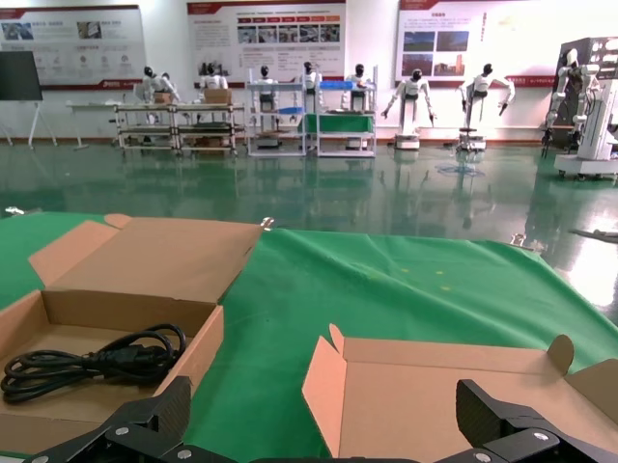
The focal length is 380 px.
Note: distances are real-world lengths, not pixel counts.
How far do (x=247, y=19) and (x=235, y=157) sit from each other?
6.713ft

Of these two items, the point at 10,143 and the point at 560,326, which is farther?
the point at 10,143

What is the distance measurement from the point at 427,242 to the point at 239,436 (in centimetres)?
52.8

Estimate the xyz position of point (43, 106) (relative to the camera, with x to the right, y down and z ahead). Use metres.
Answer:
(-4.350, -2.074, 6.089)

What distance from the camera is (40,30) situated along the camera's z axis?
577.0 cm

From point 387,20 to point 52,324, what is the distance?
5885 mm

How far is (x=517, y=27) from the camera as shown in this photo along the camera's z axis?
509.5 centimetres

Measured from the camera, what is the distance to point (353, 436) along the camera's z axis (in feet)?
1.127

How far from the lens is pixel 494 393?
0.395 metres

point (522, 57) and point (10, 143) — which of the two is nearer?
point (522, 57)

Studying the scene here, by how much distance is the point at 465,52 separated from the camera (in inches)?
207.61

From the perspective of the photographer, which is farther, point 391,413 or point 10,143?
point 10,143

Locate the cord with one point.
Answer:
(98,362)

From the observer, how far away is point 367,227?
299.1 cm

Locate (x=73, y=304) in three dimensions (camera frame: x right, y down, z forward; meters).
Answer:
(-0.308, 0.092, 0.486)

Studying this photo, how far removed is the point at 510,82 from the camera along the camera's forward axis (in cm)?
516.2

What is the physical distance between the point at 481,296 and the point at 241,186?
3656 mm

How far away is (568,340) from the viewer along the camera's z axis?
0.422 m
